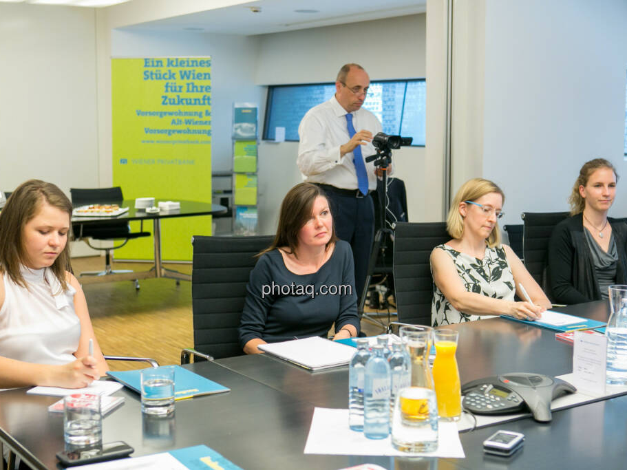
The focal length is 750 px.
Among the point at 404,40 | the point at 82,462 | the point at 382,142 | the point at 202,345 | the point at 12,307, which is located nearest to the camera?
the point at 82,462

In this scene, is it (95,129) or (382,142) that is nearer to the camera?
(382,142)

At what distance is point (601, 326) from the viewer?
2.73 metres

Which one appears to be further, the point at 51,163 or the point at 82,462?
the point at 51,163

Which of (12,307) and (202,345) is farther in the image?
(202,345)

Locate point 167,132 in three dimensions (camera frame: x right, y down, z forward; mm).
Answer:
(-1616, -1136, 8291)

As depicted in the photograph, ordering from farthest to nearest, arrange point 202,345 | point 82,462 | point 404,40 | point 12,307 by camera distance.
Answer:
point 404,40, point 202,345, point 12,307, point 82,462

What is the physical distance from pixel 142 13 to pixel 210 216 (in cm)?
234

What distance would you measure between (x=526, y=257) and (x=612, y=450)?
2754mm

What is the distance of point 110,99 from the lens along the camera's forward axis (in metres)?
8.80

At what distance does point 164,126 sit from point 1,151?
1813 mm

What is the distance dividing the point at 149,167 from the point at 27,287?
622 cm

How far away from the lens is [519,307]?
2.86 m

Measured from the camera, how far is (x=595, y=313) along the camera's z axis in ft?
9.90

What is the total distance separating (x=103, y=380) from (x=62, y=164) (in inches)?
281

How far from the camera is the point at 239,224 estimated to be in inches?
360

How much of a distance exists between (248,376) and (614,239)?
2.68 metres

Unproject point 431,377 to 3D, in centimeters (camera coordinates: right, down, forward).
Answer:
(25, 30, 157)

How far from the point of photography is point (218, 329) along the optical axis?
2948mm

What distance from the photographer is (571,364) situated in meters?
2.27

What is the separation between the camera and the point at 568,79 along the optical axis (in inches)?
191

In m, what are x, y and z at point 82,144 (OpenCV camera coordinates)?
(-2.71, -1.06, 8.81)

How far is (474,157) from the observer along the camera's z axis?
183 inches
